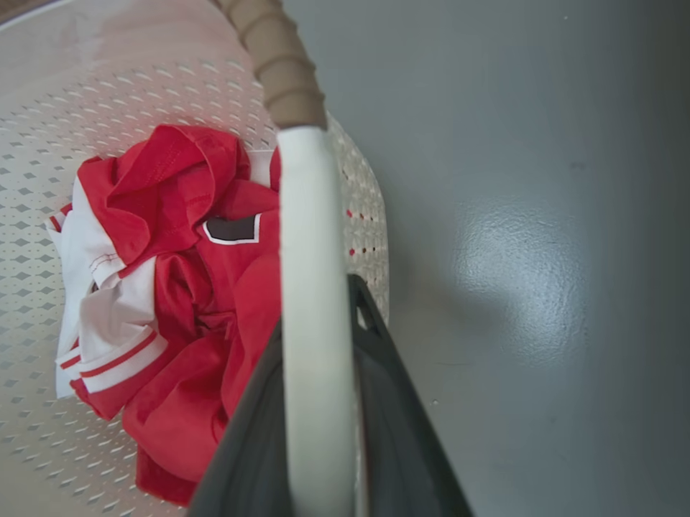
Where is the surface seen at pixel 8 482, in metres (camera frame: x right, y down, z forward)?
(-0.179, 0.120, 0.166)

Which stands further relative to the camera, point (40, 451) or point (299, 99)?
point (40, 451)

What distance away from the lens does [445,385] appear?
0.652 ft

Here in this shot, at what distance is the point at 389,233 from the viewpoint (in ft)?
0.669

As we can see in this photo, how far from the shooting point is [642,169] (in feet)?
0.558

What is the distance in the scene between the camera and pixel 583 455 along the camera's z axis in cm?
18.1

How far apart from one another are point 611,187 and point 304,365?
0.598ft

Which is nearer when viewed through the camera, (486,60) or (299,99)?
(299,99)

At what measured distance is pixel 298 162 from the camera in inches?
2.59

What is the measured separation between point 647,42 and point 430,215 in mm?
125

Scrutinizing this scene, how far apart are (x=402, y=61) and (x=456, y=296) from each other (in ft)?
0.449

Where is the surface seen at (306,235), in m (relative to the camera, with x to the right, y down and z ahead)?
(-0.007, -0.004, 0.063)

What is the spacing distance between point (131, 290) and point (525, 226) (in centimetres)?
22.0

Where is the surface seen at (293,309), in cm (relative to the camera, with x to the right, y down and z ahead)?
(-0.9, 0.9, 6.2)

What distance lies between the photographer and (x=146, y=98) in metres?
0.162

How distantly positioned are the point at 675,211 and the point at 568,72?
81 mm

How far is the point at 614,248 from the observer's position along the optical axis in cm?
17.5

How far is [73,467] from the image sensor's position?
184 millimetres

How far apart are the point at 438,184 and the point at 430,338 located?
8.5 centimetres

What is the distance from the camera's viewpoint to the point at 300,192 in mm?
65

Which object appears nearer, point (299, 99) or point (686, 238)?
point (299, 99)
